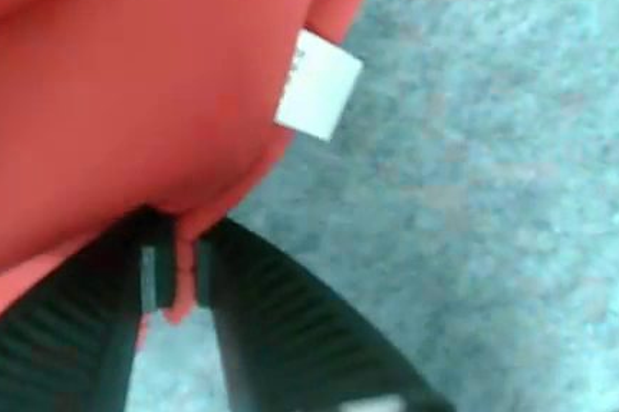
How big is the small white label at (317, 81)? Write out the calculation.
Actual size ≈ 1.6 cm
Opposite edges: (299, 130), (332, 45)
Apparent size = √((332 − 299)² + (130 − 45)²) = 91 px
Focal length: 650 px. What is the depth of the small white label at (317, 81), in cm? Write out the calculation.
Depth = focal length × actual size ÷ apparent size = 650 × 1.6 ÷ 91 = 11.4 cm
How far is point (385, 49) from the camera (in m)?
0.12
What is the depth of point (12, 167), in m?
0.11
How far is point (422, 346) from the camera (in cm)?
15.1
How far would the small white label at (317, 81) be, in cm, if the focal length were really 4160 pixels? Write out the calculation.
Depth = focal length × actual size ÷ apparent size = 4160 × 1.6 ÷ 91 = 73.1 cm
